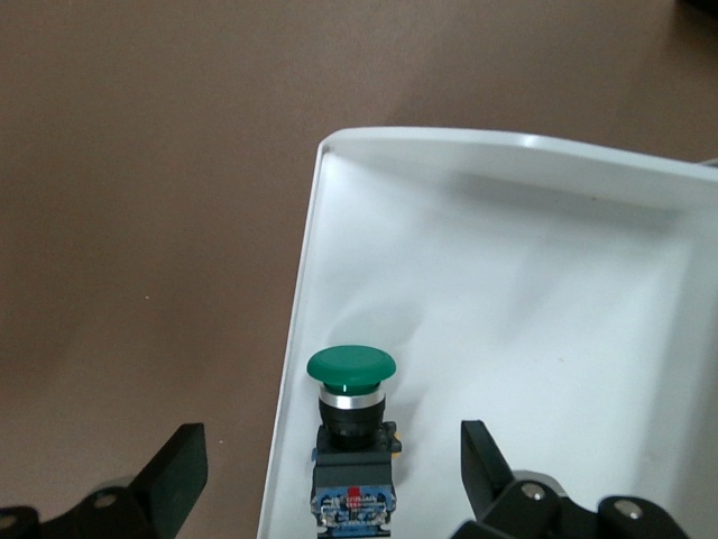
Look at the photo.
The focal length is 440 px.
Which of these two is further from the camera: pixel [91, 298], pixel [551, 474]? -> Pixel [91, 298].
Depth ordering question: pixel [230, 80] in front of pixel [645, 426] relative to the camera? True or false? -> False.
distance from camera to pixel [321, 408]? Report lengths in centimeters. Say it as you would aloud. -> Eighteen centimetres.
